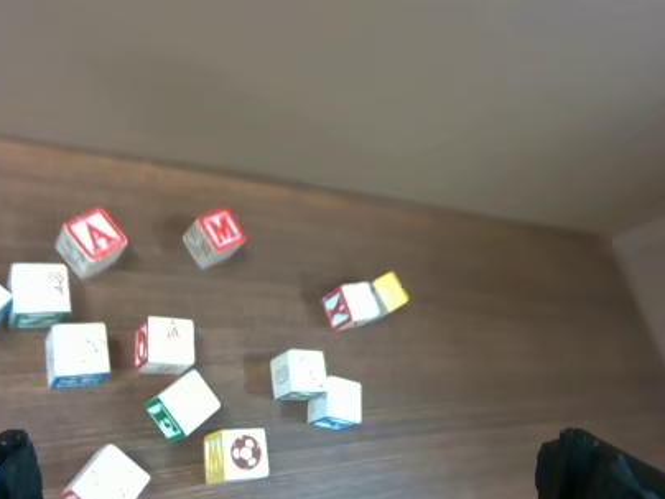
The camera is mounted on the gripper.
How far from the camera would you say the point at (33, 152) is?
A. 36.7cm B. 51.6cm C. 26.1cm
A
depth from camera for the point at (613, 356)
A. 321.1cm B. 70.8cm C. 33.2cm D. 150.8cm
B
what depth is the point at (134, 368) at
A. 33.9cm B. 20.4cm
A
How far is the point at (201, 73) from where the picture was taken?
A. 35.4cm B. 20.8cm
A
Is the point at (112, 213) at less than 60cm from the camera?
A. Yes B. No
A
